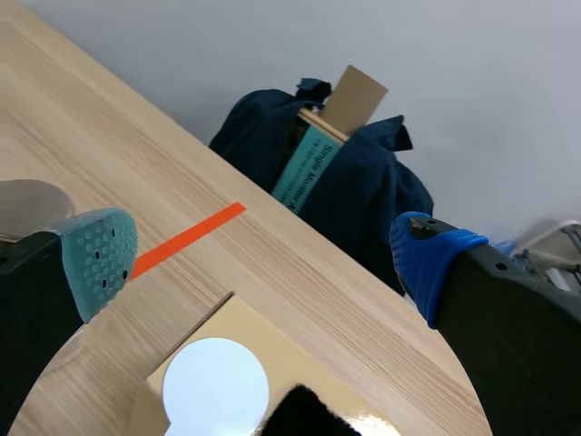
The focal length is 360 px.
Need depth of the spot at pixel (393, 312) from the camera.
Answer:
~49.8 cm
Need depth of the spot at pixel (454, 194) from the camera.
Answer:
~149.6 cm
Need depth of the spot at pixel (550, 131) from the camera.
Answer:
~135.1 cm
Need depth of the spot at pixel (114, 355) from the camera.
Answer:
~31.8 cm
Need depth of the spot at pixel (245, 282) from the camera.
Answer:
~43.5 cm
